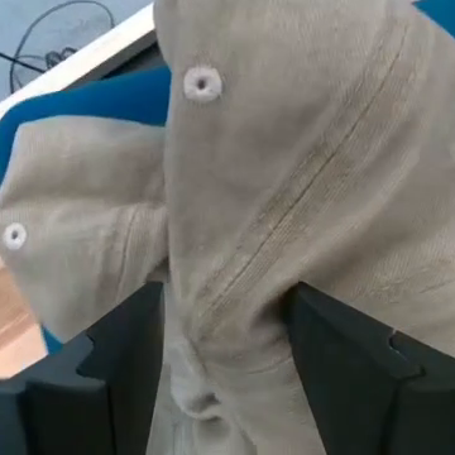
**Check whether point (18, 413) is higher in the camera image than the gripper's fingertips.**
No.

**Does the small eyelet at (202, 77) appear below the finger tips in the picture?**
No.

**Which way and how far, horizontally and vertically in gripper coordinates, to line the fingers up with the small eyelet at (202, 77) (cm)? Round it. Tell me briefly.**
Go 1cm left and 6cm up.

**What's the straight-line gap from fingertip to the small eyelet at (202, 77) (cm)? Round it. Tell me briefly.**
Roughly 6cm.

